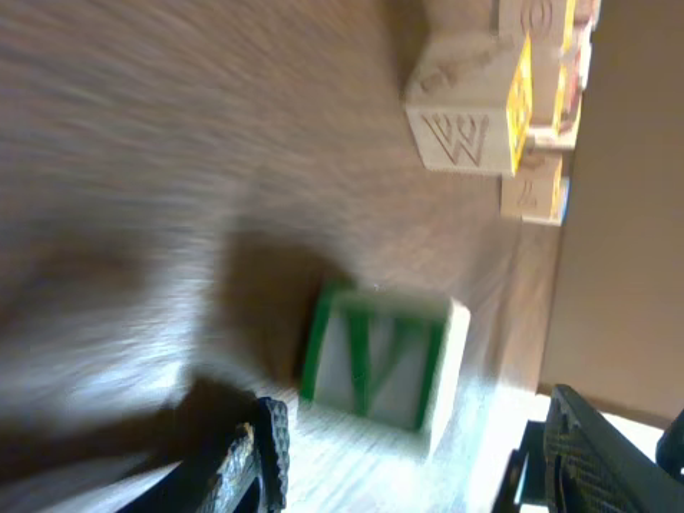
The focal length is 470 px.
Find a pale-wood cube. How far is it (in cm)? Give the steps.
Pixel: (469, 98)
Endpoints: (463, 171), (473, 34)
Apparent size = sqrt((473 - 463)**2 + (171 - 34)**2) = 137 px
Actual size ~ 4.1 cm
Distance from the camera = focal length * actual size / apparent size = 470 * 4.1 / 137 = 14.1 cm
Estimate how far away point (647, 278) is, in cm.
76.4
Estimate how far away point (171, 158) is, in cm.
6.9
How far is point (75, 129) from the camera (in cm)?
5.5
